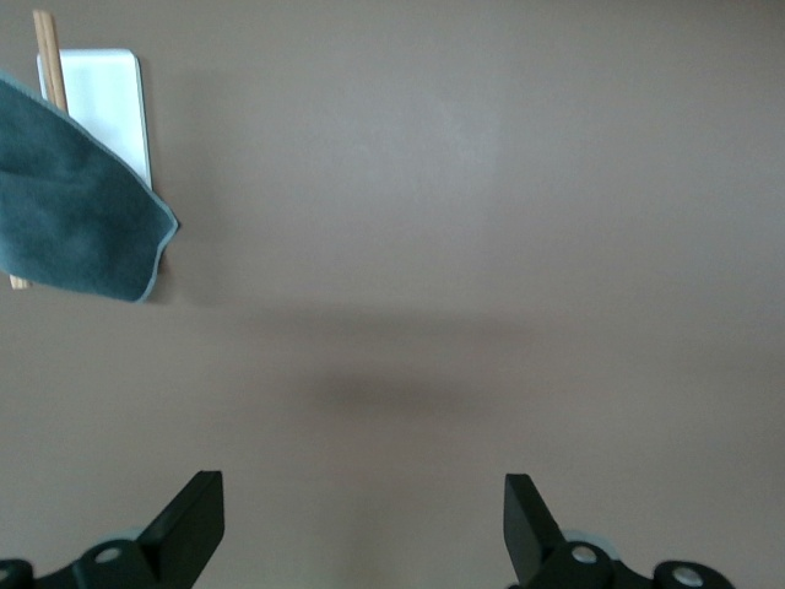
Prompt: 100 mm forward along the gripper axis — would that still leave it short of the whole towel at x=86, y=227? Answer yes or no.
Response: yes

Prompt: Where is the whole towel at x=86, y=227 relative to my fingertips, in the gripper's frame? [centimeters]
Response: left by 28.1 / up by 10.5 / forward by 28.7

